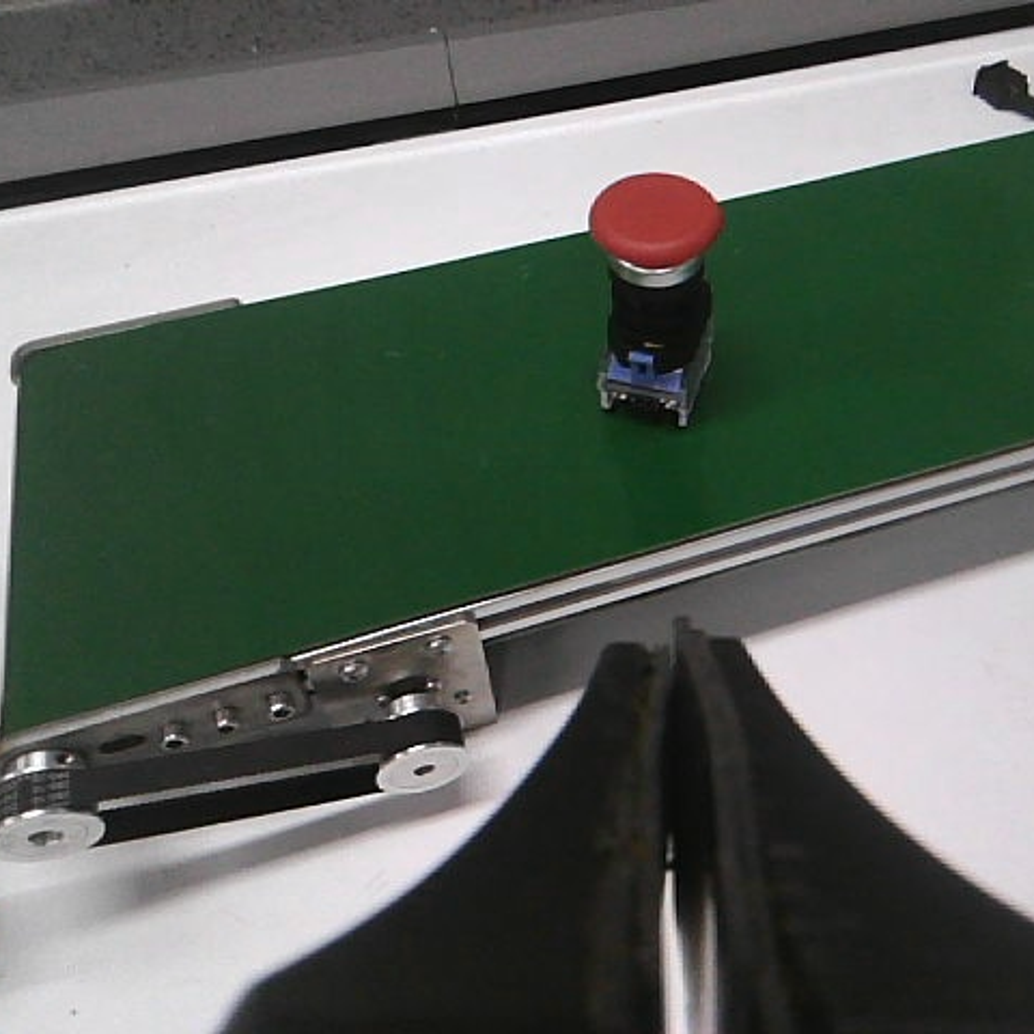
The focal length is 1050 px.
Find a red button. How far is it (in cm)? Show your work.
Pixel: (653, 220)
Edges: (591, 220), (722, 220)
Size in pixels = 722 - 591 = 131 px
Physical size ≈ 3.6 cm
Distance from the camera = focal length · physical size / size in pixels = 1050 · 3.6 / 131 = 28.9 cm
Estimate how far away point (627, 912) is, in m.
0.069
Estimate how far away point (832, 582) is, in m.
0.392
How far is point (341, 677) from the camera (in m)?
0.307
